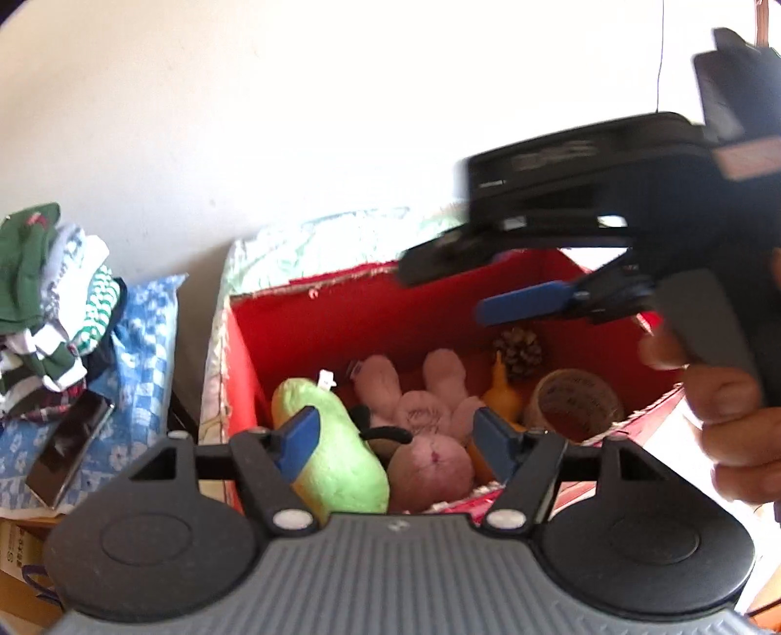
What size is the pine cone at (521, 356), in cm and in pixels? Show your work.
Physical size ≈ 5.0 cm
Opposite edges: (509, 329), (530, 375)
Size in the image = √((530 - 509)² + (375 - 329)²) = 51 px
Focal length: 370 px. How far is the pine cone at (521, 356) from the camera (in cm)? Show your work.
Depth = focal length · physical size / size in the image = 370 · 5.0 / 51 = 36.3 cm
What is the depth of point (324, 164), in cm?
56.1
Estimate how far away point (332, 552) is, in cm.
5.1
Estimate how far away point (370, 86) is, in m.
0.496
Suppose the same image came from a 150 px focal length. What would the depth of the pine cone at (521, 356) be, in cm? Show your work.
Depth = focal length · physical size / size in the image = 150 · 5.0 / 51 = 14.7 cm
